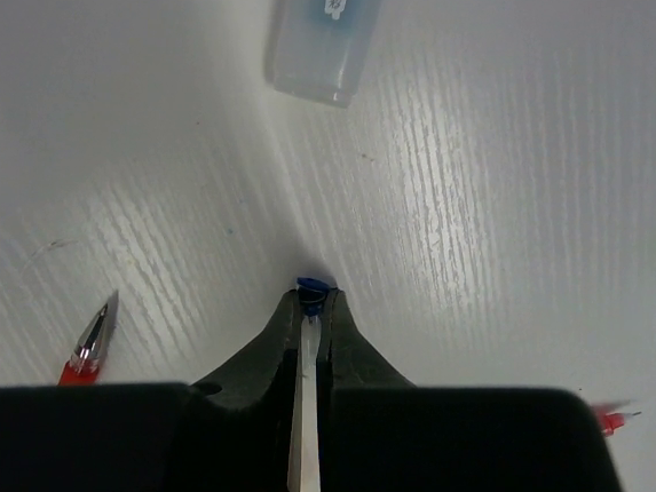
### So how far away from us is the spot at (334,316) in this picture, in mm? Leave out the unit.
116

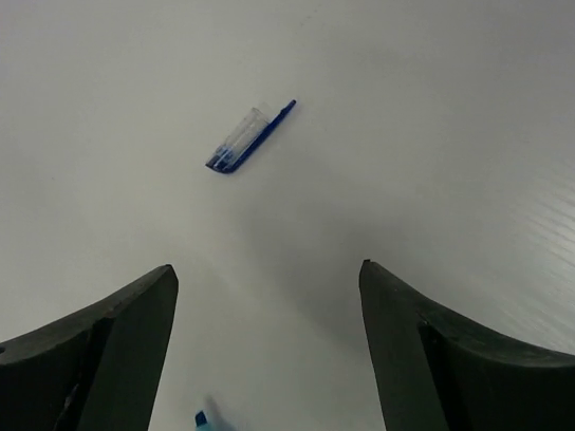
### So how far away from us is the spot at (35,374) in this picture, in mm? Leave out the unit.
64

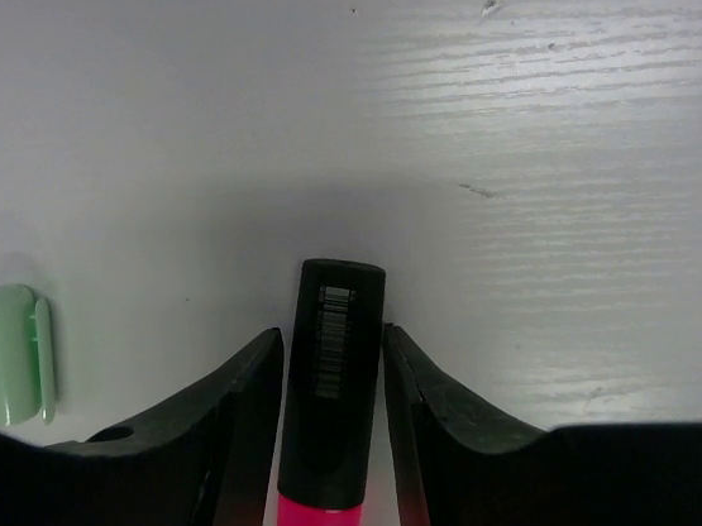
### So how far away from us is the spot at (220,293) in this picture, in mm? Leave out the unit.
155

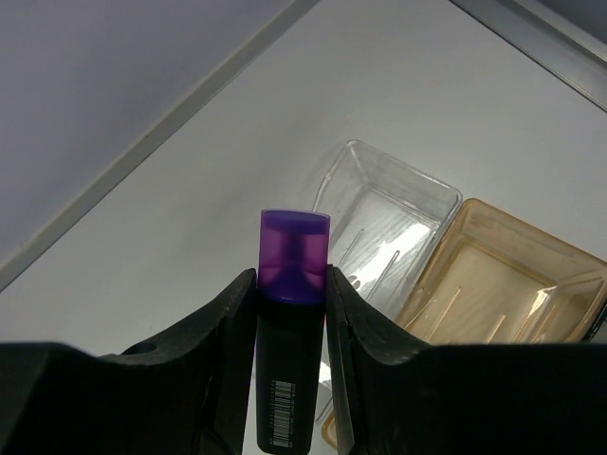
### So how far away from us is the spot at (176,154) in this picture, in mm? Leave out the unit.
372

